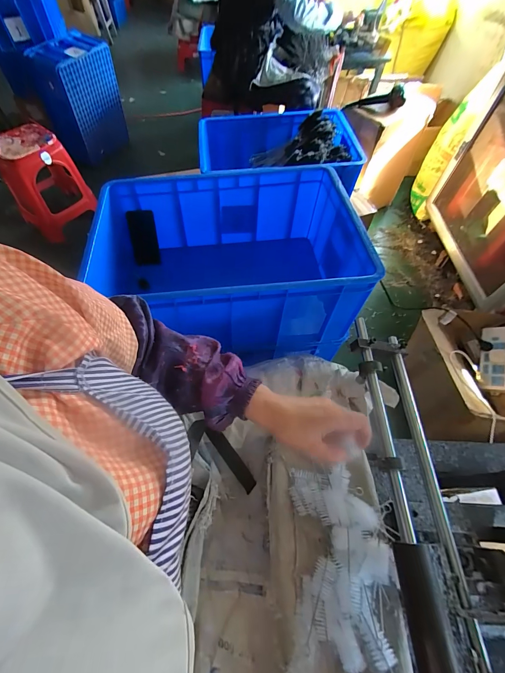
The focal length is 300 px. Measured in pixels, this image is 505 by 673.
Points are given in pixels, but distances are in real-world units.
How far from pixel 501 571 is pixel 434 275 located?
145.4 centimetres

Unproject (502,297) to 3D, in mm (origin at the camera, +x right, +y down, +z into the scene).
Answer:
(896, -152, 1196)

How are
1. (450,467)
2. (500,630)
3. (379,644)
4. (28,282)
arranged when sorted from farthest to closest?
(450,467)
(500,630)
(379,644)
(28,282)

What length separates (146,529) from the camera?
197mm

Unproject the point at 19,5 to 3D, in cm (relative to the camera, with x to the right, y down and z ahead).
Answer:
(-136.9, -194.3, 151.6)

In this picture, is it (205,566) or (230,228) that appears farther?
(230,228)

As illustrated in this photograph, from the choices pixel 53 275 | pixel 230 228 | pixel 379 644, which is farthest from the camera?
pixel 230 228

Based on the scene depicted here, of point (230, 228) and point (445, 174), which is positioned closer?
point (230, 228)

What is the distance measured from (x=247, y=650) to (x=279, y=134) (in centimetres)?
171.3

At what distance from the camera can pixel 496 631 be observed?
1.472ft

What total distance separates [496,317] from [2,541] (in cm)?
147.3

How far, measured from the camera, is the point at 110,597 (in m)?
0.157

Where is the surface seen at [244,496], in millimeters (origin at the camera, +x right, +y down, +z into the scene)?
(-20, 279, 561)

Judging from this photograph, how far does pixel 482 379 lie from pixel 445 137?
51.01 inches

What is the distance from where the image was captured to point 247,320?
67.4cm

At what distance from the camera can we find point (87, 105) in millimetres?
1837

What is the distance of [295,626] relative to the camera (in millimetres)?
420

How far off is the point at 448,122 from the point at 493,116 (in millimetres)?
391

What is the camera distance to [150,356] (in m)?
0.365

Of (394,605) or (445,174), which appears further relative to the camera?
(445,174)

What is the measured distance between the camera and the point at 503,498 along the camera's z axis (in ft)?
1.770

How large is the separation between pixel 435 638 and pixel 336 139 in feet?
4.670

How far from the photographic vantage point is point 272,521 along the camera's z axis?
49.9 centimetres
